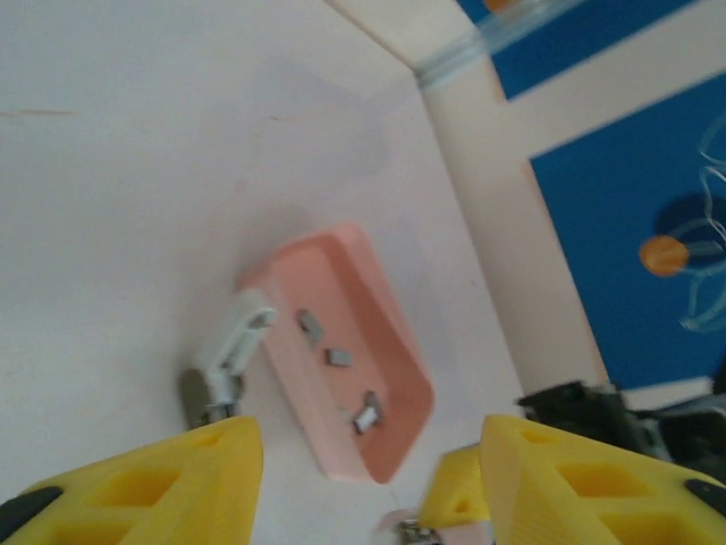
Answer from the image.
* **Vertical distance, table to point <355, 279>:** 0.8 inches
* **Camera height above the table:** 9.2 inches
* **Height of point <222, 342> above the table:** 1.9 inches
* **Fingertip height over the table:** 6.9 inches
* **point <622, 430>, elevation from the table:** 8.1 inches
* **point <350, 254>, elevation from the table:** 1.0 inches
